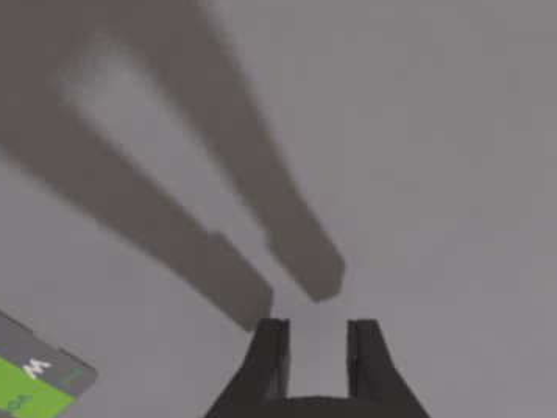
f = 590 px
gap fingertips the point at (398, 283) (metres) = 0.029
